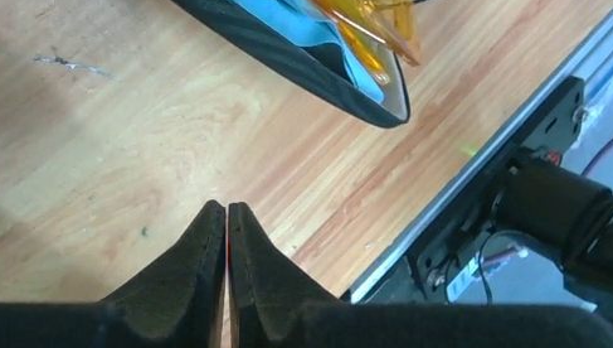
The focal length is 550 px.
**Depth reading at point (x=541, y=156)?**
It's roughly 0.447 m from the lens.

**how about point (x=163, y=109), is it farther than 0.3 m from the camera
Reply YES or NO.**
NO

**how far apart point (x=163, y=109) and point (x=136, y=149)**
Around 0.018 m.

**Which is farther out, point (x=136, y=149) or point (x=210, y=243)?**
point (x=136, y=149)

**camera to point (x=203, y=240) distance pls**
About 0.109 m from the camera.

